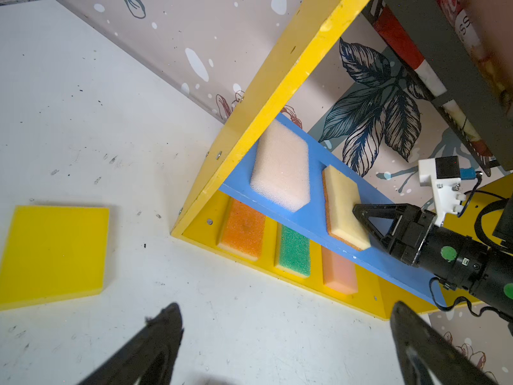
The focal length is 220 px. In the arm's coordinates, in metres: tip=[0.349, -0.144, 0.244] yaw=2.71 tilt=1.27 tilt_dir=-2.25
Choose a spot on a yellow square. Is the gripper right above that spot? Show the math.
Yellow square: pixel (52, 265)
Spot straight below the gripper: (144, 361)
Offset right in the picture: about -0.111 m
Offset up in the picture: about 0.064 m
Picture right, in the arm's axes = (cos(yaw), sin(yaw)) = (cos(2.71), sin(2.71)) = (-0.908, 0.418)
Picture up, in the arm's axes = (-sin(yaw), cos(yaw)) = (-0.418, -0.908)
Move = offset right * picture right + offset up * picture up = -0.111 * (-0.908, 0.418) + 0.064 * (-0.418, -0.908) = (0.074, -0.105) m
New position = tip + move = (0.349, -0.144) + (0.074, -0.105) = (0.423, -0.249) m
Length of the move = sqrt(0.074^2 + (-0.105)^2) = 0.128 m
Lined up (within 0.02 m)? 0.128 >= 0.02, so no
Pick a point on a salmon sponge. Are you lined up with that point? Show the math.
Salmon sponge: pixel (281, 173)
Spot straight below the gripper: (144, 361)
Offset right in the picture: about 0.046 m
Offset up in the picture: about 0.156 m
Picture right, in the arm's axes = (cos(yaw), sin(yaw)) = (cos(2.71), sin(2.71)) = (-0.908, 0.418)
Picture up, in the arm's axes = (-sin(yaw), cos(yaw)) = (-0.418, -0.908)
Move = offset right * picture right + offset up * picture up = 0.046 * (-0.908, 0.418) + 0.156 * (-0.418, -0.908) = (-0.107, -0.122) m
New position = tip + move = (0.349, -0.144) + (-0.107, -0.122) = (0.242, -0.266) m
Length of the move = sqrt((-0.107)^2 + (-0.122)^2) = 0.162 m
Lined up (within 0.02 m)? 0.162 >= 0.02, so no
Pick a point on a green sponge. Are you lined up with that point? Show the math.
Green sponge: pixel (291, 242)
Spot straight below the gripper: (144, 361)
Offset right in the picture: about 0.179 m
Offset up in the picture: about 0.171 m
Picture right, in the arm's axes = (cos(yaw), sin(yaw)) = (cos(2.71), sin(2.71)) = (-0.908, 0.418)
Picture up, in the arm's axes = (-sin(yaw), cos(yaw)) = (-0.418, -0.908)
Move = offset right * picture right + offset up * picture up = 0.179 * (-0.908, 0.418) + 0.171 * (-0.418, -0.908) = (-0.234, -0.080) m
New position = tip + move = (0.349, -0.144) + (-0.234, -0.080) = (0.115, -0.224) m
Length of the move = sqrt((-0.234)^2 + (-0.080)^2) = 0.247 m
Lined up (within 0.02 m)? 0.247 >= 0.02, so no
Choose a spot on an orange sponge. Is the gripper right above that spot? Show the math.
Orange sponge: pixel (240, 238)
Spot straight below the gripper: (144, 361)
Offset right in the picture: about 0.074 m
Offset up in the picture: about 0.145 m
Picture right, in the arm's axes = (cos(yaw), sin(yaw)) = (cos(2.71), sin(2.71)) = (-0.908, 0.418)
Picture up, in the arm's axes = (-sin(yaw), cos(yaw)) = (-0.418, -0.908)
Move = offset right * picture right + offset up * picture up = 0.074 * (-0.908, 0.418) + 0.145 * (-0.418, -0.908) = (-0.128, -0.101) m
New position = tip + move = (0.349, -0.144) + (-0.128, -0.101) = (0.221, -0.245) m
Length of the move = sqrt((-0.128)^2 + (-0.101)^2) = 0.163 m
Lined up (within 0.02 m)? 0.163 >= 0.02, so no
